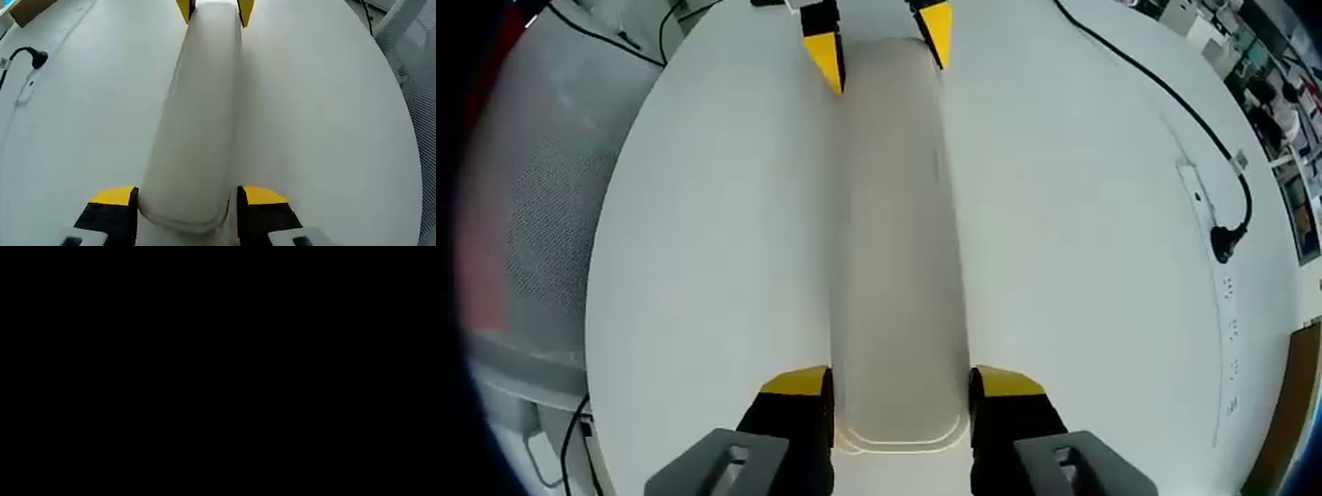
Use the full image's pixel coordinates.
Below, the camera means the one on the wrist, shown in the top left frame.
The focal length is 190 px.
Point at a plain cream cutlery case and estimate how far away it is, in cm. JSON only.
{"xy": [197, 126], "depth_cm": 11.9}
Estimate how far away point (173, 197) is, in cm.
9.7
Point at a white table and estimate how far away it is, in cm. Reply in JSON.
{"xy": [85, 117], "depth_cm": 18.6}
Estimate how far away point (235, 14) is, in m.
0.19
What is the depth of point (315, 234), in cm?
5.3
